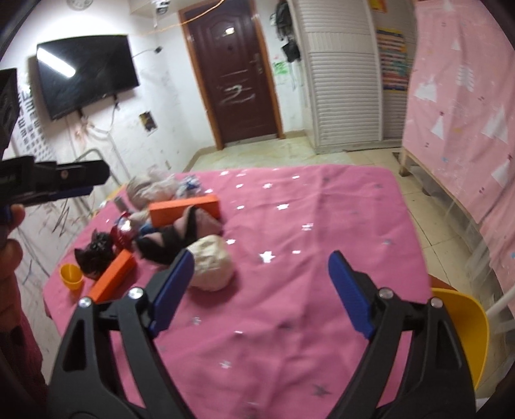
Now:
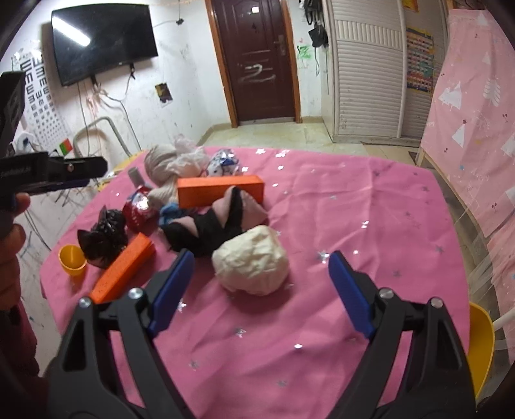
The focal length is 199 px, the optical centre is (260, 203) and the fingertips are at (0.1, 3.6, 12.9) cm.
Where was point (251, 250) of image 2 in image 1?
[199, 254]
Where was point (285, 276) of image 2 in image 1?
[230, 274]
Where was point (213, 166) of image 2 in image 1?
[180, 190]
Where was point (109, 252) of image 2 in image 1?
[100, 266]
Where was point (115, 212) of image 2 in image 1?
[104, 234]
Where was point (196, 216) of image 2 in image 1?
[163, 231]
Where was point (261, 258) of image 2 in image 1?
[206, 259]
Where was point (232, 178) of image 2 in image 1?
[194, 199]
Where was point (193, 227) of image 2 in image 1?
[160, 240]
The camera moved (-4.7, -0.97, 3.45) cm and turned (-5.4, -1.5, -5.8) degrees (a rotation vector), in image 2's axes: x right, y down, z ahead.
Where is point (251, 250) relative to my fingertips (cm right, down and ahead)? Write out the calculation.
Match in image 1: (199, 254)
Lens distortion: too large to triangulate
Depth ≈ 13.6 cm
Right of the camera = (x - centre x) * depth / focal length = (251 - 260) * 13.6 / 199 = -0.6 cm
Down from the camera = (y - centre y) * depth / focal length = (250 - 203) * 13.6 / 199 = 3.2 cm
From the fingertips = (right, down, depth) - fingertips = (-0.6, 3.2, 13.6) - (0.1, 3.6, 12.9) = (-0.7, -0.4, 0.7) cm
If I closed now, would that point be between the fingertips? maybe
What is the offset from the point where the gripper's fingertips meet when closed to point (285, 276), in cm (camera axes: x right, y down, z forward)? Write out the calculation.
Match in image 1: (230, 274)
Lens distortion: small
With the camera's turn undone = (230, 274) rotated by (5.4, 1.5, 5.8) degrees = (230, 250)
Disparity in x = 230 - 285 = -55 px
Pixels from centre = 230 - 260 = -30 px
Depth = (focal length * move right - pixels from centre * move ahead) / disparity = (199 * (-4.7) - (-30) * 3.45) / (-55) = (-935.3 - (-103.5)) / (-55) = -831.8 / (-55) = 15.1 cm
Right of the camera ≈ 1.9 cm
Down from the camera ≈ 5.8 cm
From the fingertips = (right, down, depth) - fingertips = (1.9, 5.8, 15.1) - (0.1, 3.6, 12.9) = (1.8, 2.2, 2.2) cm
If I closed now, would that point be between the fingertips? no
